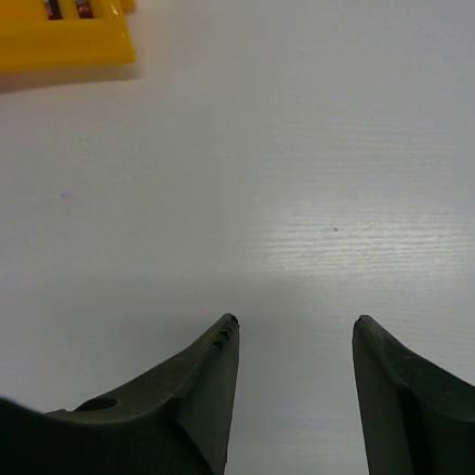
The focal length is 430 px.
The distance from the fingertips to the yellow bin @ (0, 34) is 27.3 cm.
